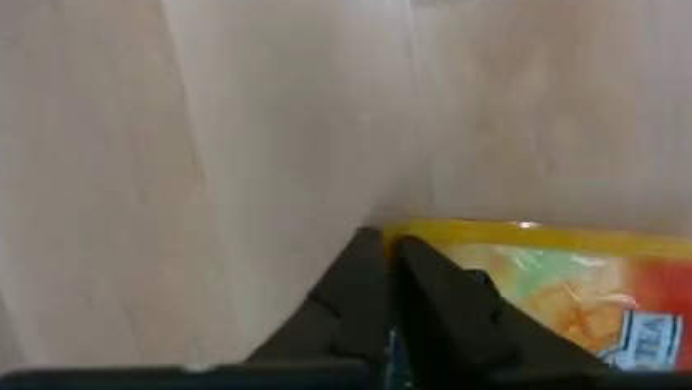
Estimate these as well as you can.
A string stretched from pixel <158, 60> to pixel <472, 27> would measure 0.062 metres.
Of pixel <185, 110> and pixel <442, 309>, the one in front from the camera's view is pixel <442, 309>.
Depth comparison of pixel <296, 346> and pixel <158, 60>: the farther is pixel <158, 60>.
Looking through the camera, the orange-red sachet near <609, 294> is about 0.108 metres away.
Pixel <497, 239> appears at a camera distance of 0.108 metres.
